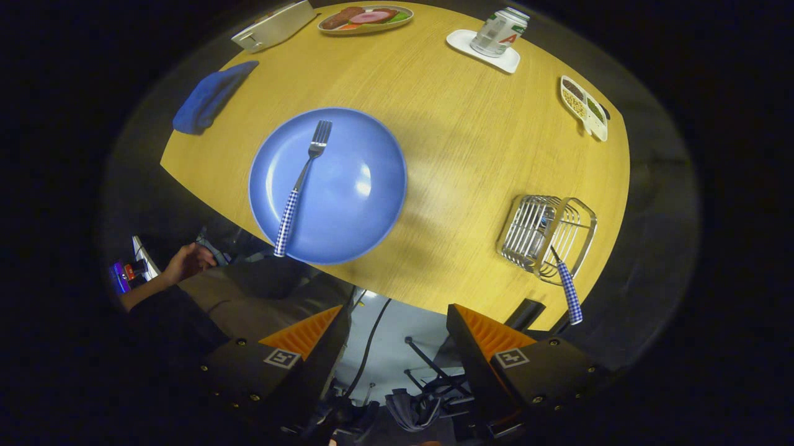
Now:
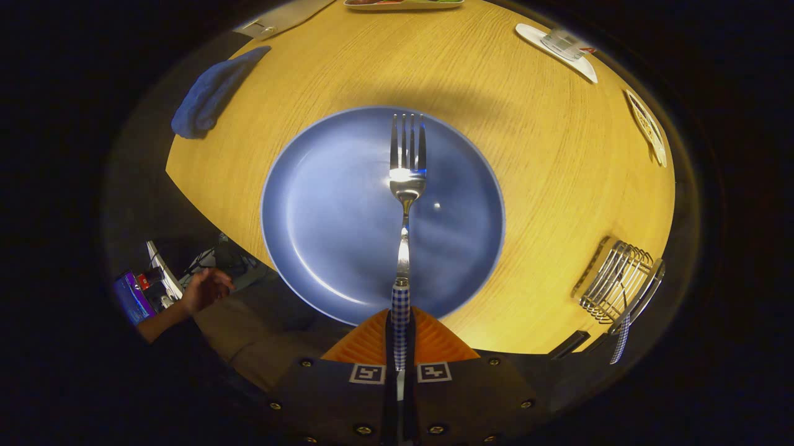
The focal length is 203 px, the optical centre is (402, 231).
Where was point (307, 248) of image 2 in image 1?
[277, 207]
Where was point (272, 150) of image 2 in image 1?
[258, 143]
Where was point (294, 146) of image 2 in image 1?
[275, 136]
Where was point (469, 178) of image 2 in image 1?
[381, 149]
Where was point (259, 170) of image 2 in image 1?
[247, 157]
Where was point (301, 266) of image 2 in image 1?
[271, 221]
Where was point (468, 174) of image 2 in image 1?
[380, 146]
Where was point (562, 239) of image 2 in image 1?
[470, 191]
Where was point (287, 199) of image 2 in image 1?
[266, 172]
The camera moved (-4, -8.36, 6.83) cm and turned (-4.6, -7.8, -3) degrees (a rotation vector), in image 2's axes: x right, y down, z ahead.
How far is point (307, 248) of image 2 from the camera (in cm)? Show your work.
Same point in image 1: (277, 207)
Lens distortion: too large to triangulate
Depth ≈ 18.4 cm
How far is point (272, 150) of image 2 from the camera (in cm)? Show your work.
Same point in image 1: (258, 143)
Lens distortion: too large to triangulate
Depth ≈ 17.3 cm
